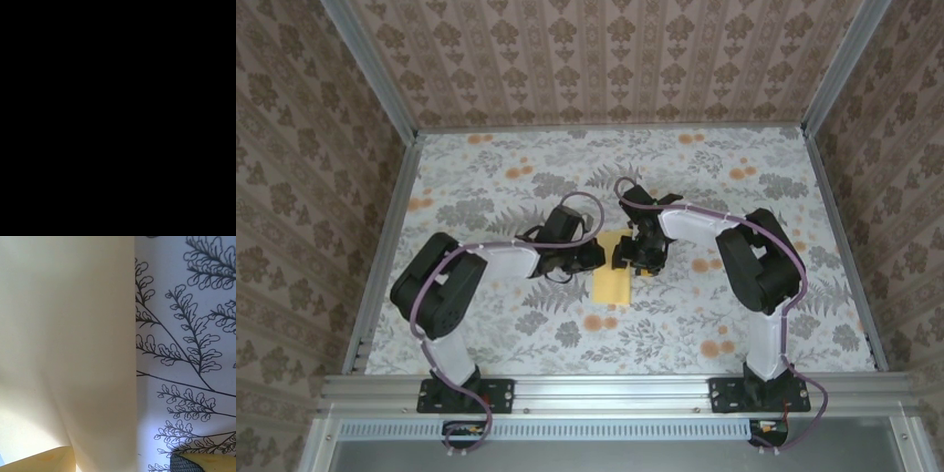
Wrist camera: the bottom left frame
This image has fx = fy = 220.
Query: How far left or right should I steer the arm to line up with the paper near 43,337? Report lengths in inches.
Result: left by 1.2 inches
